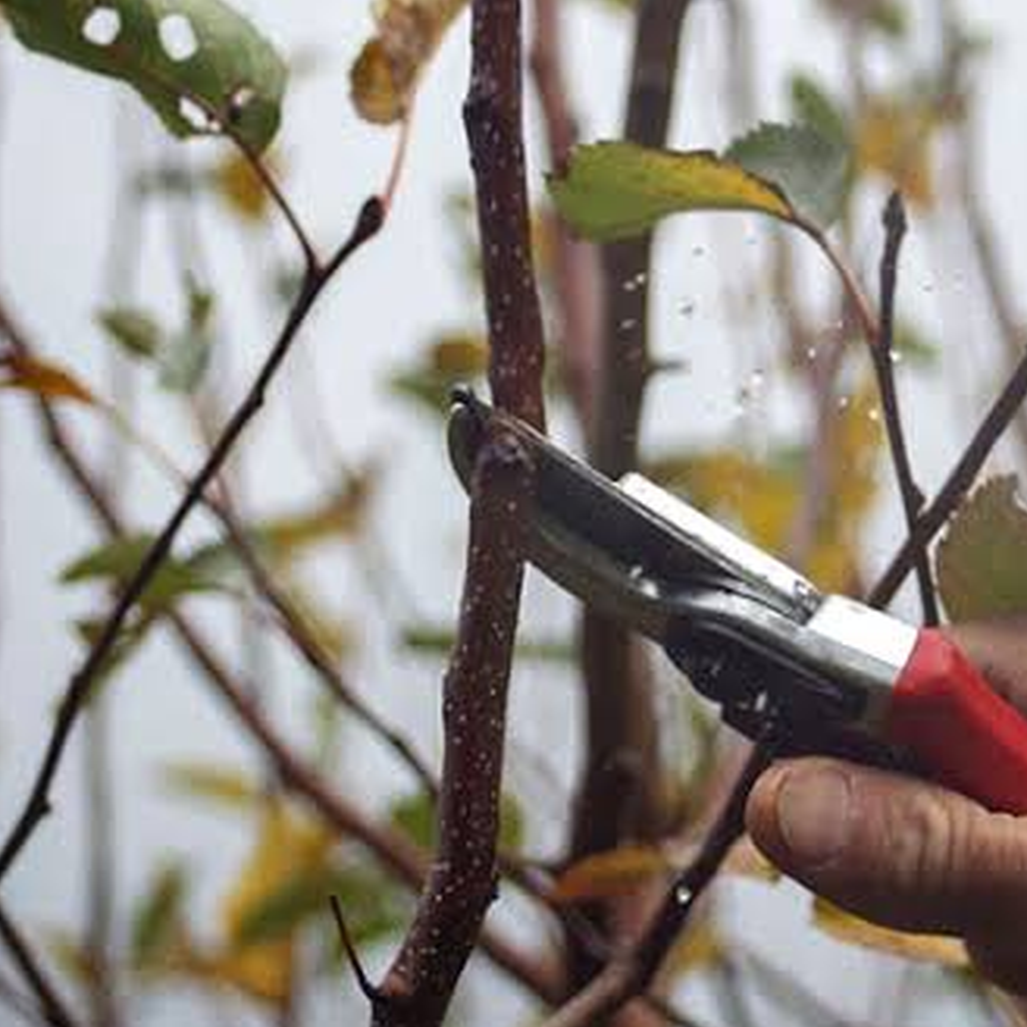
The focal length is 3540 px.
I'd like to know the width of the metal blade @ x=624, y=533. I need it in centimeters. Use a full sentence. The real width of the metal blade @ x=624, y=533 is roughly 2.5 centimeters.
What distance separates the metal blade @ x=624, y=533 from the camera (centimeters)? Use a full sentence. Seen from the camera, the metal blade @ x=624, y=533 lies at a depth of 65.9 centimeters.
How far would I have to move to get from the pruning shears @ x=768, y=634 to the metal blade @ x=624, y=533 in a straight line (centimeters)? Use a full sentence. A straight line from the pruning shears @ x=768, y=634 to the metal blade @ x=624, y=533 would be 3.3 centimeters long.
